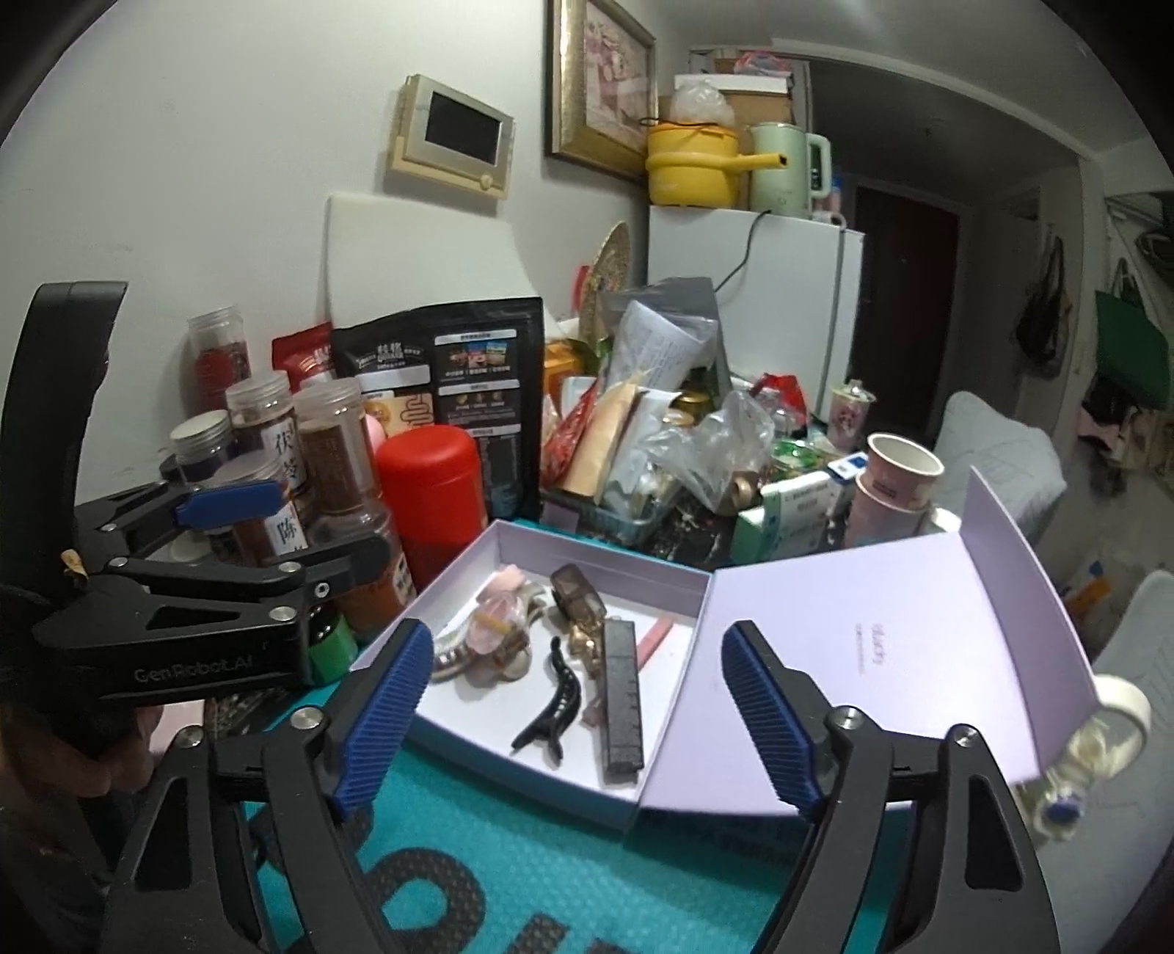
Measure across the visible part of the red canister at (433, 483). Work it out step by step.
Actual span ≈ 12.9 cm
Opposite edges: (417, 428), (455, 557)
Span in the image = √((455 - 417)² + (557 - 428)²) = 134 px
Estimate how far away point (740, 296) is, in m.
0.909
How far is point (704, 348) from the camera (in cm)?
59.1
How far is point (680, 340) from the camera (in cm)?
56.4
